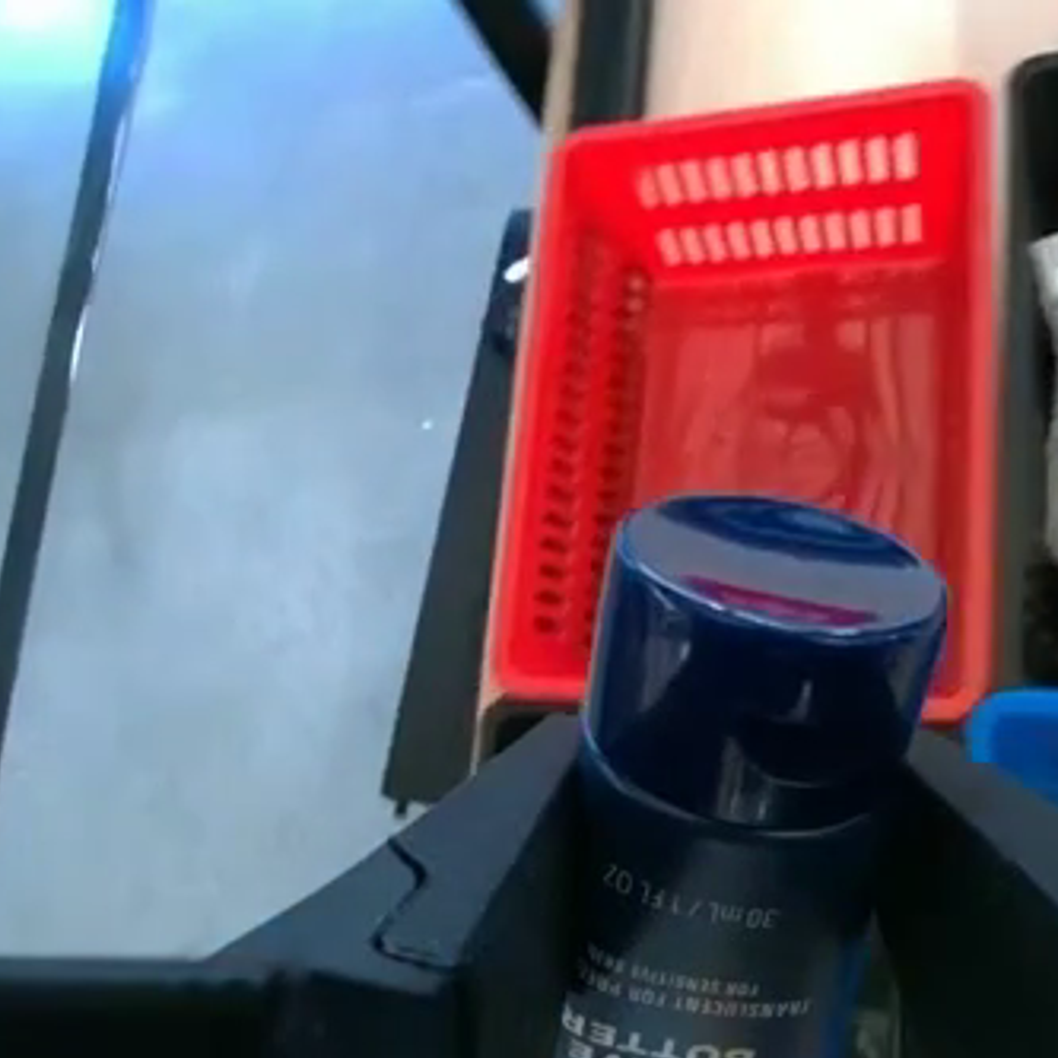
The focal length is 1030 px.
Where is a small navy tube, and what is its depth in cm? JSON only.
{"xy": [776, 608], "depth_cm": 7.9}
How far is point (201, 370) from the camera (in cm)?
150.1
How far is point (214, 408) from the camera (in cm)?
147.6
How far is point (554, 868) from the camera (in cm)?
8.2
